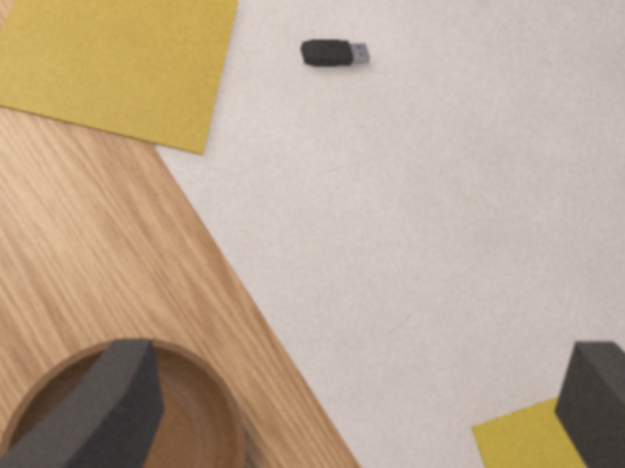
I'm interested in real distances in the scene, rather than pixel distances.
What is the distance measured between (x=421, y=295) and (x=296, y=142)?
108mm

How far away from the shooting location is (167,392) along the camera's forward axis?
0.657 feet

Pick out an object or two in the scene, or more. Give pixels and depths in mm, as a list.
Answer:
- plug (333,53): 289 mm
- bowl (183,446): 195 mm

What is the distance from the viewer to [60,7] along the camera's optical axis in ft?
0.835

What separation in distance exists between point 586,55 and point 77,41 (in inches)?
13.81

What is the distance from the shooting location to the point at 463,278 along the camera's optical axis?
0.875 ft

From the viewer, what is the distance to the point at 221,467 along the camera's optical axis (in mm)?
190

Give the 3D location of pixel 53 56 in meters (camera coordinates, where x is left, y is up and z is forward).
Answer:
(0.130, 0.089, 0.243)

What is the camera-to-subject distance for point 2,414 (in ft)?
0.607

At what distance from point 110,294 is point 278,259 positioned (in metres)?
0.079

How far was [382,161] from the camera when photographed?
0.280 m

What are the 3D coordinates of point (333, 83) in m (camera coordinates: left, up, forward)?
(-0.013, 0.090, 0.291)

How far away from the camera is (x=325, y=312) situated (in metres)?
0.237

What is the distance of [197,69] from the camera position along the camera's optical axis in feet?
0.867
